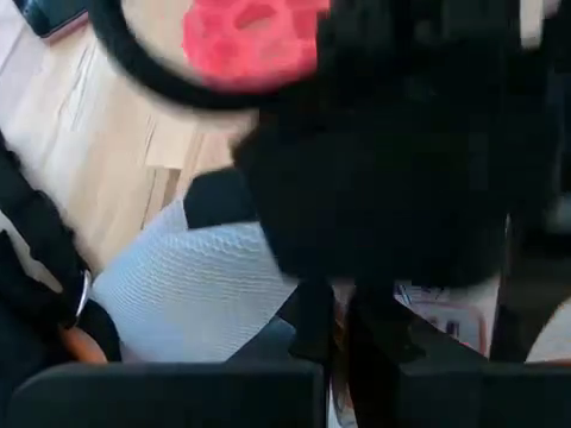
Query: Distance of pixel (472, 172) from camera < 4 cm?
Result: nope
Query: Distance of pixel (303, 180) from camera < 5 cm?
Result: nope
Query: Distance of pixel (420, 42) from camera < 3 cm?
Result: nope
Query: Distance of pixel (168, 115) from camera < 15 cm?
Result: nope
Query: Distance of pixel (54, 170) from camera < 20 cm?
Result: nope
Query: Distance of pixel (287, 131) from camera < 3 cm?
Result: nope
